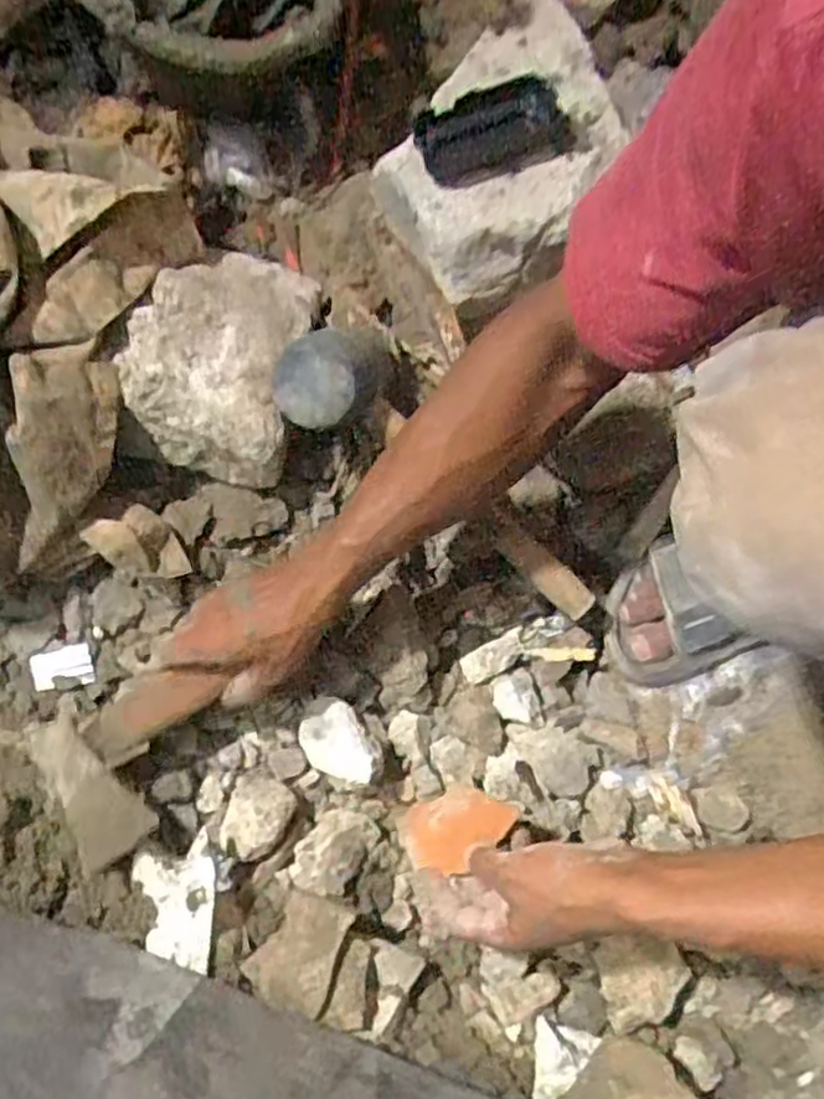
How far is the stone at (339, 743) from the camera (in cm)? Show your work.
Endpoints: (343, 700), (343, 785)
Real size: about 6.4 cm
Apparent size = 785 - 700 = 85 px
Focal length: about 780 px
Depth = focal length * real size / apparent size = 780 * 6.4 / 85 = 58.7 cm
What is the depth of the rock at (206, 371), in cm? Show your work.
Endpoints: (232, 252), (185, 469)
Real size: about 17.5 cm
Apparent size = sqrt((232 - 185)^2 + (469 - 252)^2) = 222 px
Depth = focal length * real size / apparent size = 780 * 17.5 / 222 = 61.5 cm
